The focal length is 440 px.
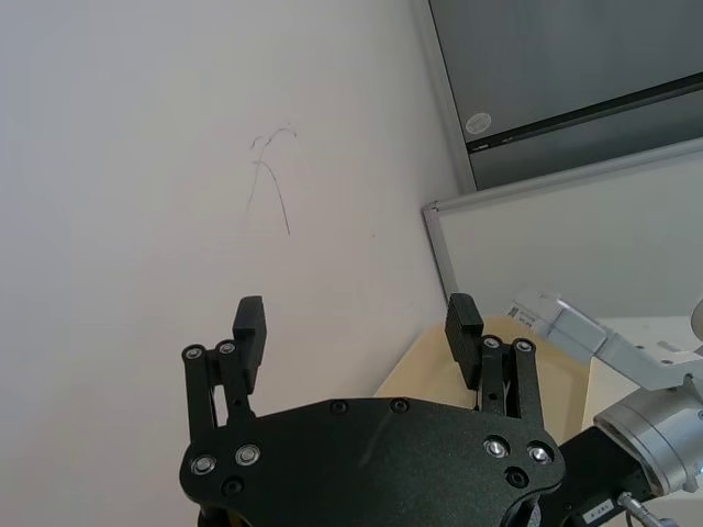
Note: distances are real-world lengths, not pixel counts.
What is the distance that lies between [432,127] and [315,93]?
43.2 centimetres

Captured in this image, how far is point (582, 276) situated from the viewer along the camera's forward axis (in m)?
0.822

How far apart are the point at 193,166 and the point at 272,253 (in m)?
0.150

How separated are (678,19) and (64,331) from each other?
1.138m

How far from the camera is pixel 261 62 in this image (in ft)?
1.953

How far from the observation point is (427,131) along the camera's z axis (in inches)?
39.84

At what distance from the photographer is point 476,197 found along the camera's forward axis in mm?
871

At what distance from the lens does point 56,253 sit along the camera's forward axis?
14.54 inches

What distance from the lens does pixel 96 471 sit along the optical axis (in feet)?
1.243

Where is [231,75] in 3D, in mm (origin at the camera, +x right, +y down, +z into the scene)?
(-154, -246, 548)

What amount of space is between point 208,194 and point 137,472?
29.8cm

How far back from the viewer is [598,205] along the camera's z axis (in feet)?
2.533

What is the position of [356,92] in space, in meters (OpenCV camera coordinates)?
(0.008, -0.320, 0.786)

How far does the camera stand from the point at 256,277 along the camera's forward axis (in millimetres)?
552

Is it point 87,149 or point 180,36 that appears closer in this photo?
point 87,149

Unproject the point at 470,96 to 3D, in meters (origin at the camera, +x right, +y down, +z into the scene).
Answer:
(0.291, -0.424, 1.060)

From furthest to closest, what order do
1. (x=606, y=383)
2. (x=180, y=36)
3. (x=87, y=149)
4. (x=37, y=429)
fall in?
(x=606, y=383), (x=180, y=36), (x=87, y=149), (x=37, y=429)

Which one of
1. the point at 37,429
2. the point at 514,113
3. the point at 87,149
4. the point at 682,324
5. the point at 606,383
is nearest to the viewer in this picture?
the point at 37,429

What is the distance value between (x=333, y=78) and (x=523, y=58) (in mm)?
514

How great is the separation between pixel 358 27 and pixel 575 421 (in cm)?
75.0

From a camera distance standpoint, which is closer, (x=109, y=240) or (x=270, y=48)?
(x=109, y=240)

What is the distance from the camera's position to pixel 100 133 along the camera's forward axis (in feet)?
1.335

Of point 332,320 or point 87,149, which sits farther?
point 332,320
